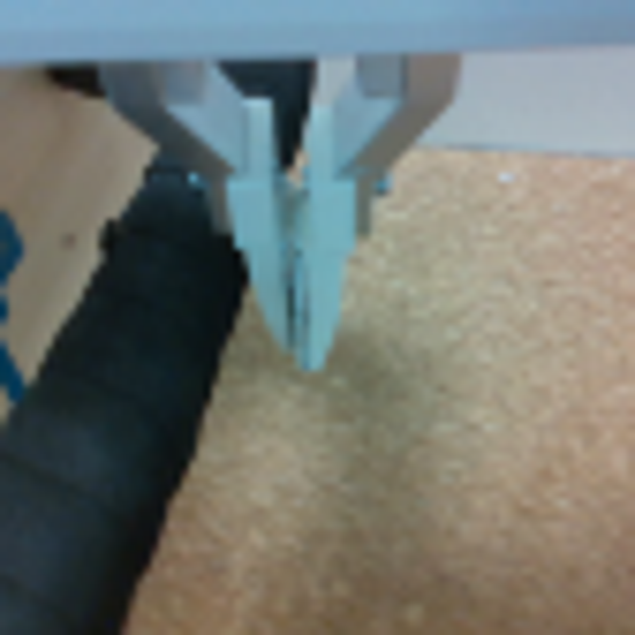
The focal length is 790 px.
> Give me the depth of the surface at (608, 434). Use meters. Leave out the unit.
0.312
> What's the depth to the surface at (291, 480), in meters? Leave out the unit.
0.305
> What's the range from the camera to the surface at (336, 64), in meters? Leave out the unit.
0.411
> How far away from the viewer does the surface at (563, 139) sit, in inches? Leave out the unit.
16.8
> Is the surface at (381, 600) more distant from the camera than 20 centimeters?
yes
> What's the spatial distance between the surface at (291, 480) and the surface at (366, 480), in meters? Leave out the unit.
0.029
